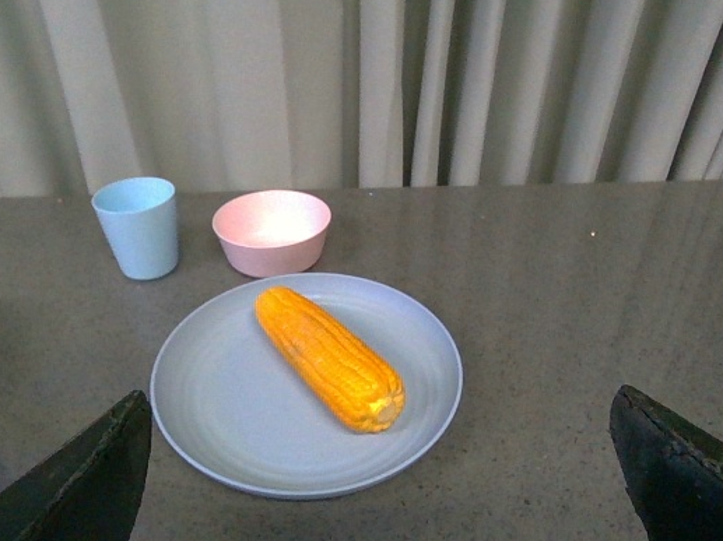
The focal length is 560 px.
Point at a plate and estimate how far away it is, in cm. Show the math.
Location: (235, 411)
Opposite edges: (151, 385), (462, 385)
Apparent size = 462 - 151 = 311 px
Physical size ≈ 21.8 cm
Depth = focal length · physical size / apparent size = 560 · 21.8 / 311 = 39.3 cm
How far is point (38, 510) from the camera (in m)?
0.069
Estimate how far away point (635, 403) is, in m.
0.093
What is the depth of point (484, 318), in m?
0.497
